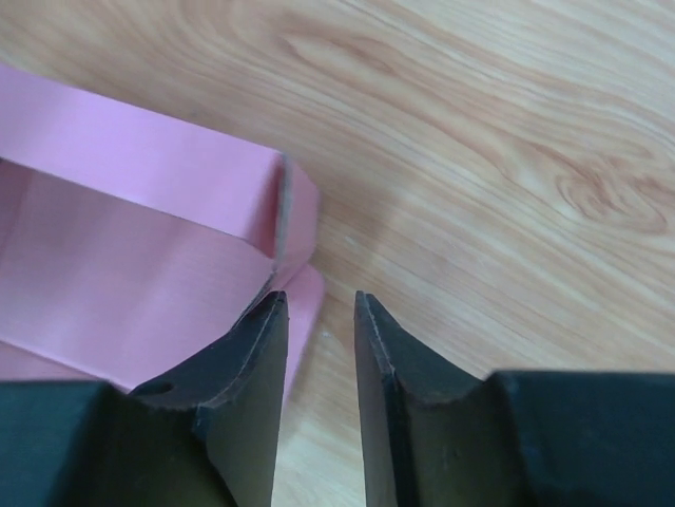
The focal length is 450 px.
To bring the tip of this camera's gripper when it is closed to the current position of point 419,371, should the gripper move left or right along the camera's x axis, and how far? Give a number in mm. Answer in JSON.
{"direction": "right", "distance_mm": 27}

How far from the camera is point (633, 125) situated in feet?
0.594

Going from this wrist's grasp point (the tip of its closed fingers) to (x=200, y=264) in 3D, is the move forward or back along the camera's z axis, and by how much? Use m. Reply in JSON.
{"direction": "forward", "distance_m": 0.041}

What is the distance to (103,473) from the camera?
3.5 cm

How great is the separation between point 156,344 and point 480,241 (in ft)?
0.465

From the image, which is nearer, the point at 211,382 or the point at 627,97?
the point at 211,382

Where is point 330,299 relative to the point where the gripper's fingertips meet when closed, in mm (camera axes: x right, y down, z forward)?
(9, 2, 42)

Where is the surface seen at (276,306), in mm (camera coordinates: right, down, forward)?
(-17, 15, 127)

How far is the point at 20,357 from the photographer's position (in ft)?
0.612

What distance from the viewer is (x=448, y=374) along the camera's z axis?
0.082 m

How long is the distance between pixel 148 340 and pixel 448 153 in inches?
5.80

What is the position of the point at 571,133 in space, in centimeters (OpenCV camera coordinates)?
(9.3, -4.8, 18.2)

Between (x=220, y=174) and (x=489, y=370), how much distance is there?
0.141m

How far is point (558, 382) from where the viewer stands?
0.113ft

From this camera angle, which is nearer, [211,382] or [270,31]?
[211,382]

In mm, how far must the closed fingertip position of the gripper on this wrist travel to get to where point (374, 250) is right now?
51

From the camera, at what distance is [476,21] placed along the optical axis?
0.180 meters

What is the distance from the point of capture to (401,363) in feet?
0.283

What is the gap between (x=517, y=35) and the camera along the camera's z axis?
0.591 feet

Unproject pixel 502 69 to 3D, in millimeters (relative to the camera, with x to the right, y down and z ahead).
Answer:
(66, -73, 181)

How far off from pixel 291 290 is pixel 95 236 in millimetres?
88

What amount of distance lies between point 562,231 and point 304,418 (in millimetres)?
133

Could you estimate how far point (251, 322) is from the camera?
11.3cm

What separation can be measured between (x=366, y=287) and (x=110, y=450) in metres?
0.157
